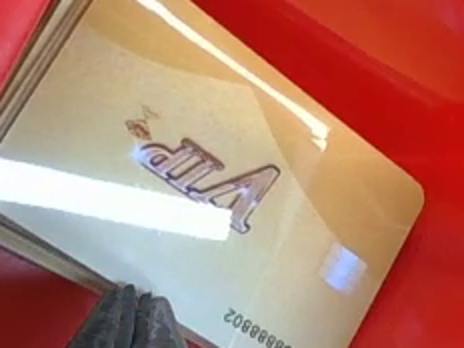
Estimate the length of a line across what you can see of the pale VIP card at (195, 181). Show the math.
Actual span ≈ 5.1 cm
Endpoints: (139, 285), (262, 60)
Span in the image = √((262 − 139)² + (285 − 60)²) = 256 px
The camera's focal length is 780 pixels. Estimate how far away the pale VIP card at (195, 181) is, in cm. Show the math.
Depth = focal length × actual span / span in the image = 780 × 5.1 / 256 = 15.5 cm
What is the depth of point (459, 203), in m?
0.17
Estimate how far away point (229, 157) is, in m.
0.16
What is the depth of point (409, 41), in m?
0.14
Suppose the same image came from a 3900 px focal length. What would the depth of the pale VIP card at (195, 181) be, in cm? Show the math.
Depth = focal length × actual span / span in the image = 3900 × 5.1 / 256 = 77.7 cm
